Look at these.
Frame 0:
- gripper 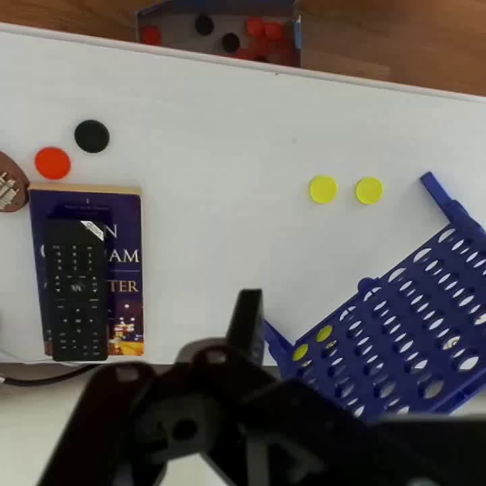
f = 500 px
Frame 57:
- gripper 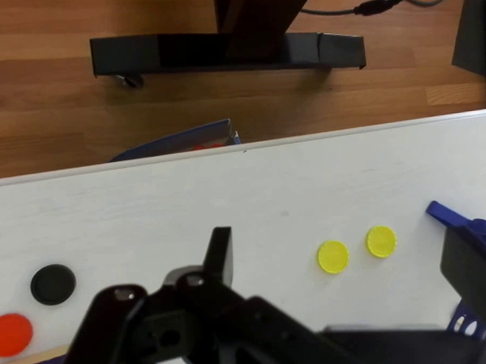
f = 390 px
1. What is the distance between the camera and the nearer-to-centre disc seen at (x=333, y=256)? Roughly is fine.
384 mm.
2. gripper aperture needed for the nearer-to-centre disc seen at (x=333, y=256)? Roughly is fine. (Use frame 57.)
33 mm.
